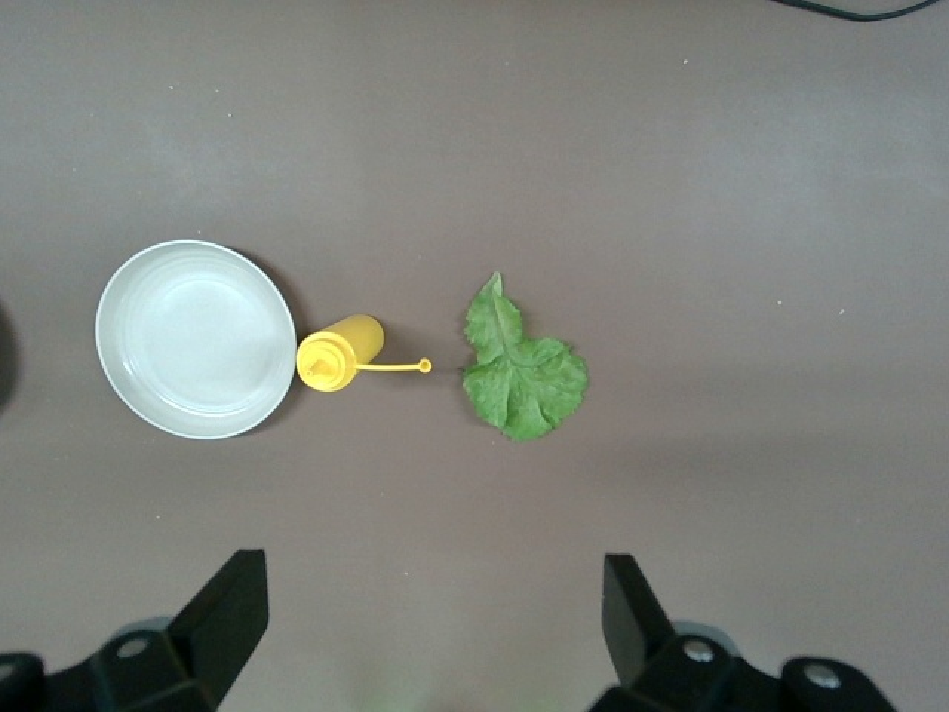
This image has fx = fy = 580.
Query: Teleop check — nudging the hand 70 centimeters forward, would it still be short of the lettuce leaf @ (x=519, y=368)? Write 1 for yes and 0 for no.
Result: 0
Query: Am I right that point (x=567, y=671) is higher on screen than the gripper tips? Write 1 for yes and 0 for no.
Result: 0
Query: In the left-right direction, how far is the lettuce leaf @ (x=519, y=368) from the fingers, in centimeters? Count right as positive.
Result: 5.6
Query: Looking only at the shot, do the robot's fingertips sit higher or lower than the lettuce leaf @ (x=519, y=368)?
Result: lower
